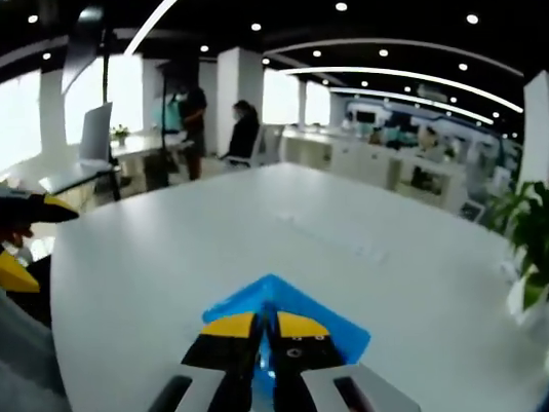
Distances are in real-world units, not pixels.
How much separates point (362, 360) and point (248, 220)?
43.6 cm

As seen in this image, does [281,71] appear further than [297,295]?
Yes

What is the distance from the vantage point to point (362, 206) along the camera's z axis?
28.75 inches

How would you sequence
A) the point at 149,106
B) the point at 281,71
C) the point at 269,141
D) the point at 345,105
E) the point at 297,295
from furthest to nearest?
the point at 345,105
the point at 281,71
the point at 149,106
the point at 269,141
the point at 297,295

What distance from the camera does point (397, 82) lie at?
4165 millimetres

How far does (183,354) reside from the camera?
21.5cm

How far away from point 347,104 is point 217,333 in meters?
5.922

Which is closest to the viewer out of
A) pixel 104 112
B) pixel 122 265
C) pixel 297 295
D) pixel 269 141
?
pixel 297 295

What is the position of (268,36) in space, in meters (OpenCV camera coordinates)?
(-0.062, -2.834, 2.838)

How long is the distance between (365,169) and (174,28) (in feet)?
11.186

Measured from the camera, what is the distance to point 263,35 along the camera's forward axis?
2809 mm

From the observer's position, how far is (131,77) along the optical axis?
2.786 meters

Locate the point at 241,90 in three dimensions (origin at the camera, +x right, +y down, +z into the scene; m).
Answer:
(-0.554, -2.012, 3.402)

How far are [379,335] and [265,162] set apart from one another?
189.4 centimetres

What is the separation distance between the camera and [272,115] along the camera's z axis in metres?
4.748

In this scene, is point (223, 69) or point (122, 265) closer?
point (122, 265)

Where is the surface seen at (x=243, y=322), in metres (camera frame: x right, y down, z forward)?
(-0.014, 0.054, 0.090)

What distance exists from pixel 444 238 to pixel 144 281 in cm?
80.4

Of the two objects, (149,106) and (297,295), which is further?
(149,106)

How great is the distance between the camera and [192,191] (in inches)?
29.62

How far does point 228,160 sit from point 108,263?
1.711m

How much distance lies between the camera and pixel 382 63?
331.1cm

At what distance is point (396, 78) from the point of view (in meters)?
4.037
